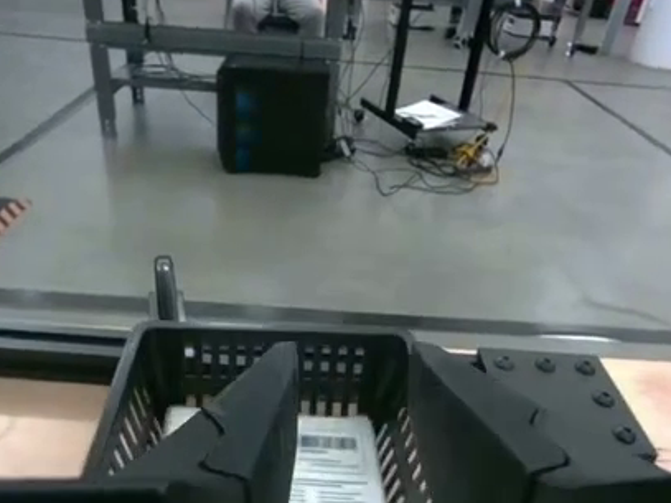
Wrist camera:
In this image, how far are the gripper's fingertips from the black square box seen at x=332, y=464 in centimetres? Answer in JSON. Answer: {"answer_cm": 11.2}
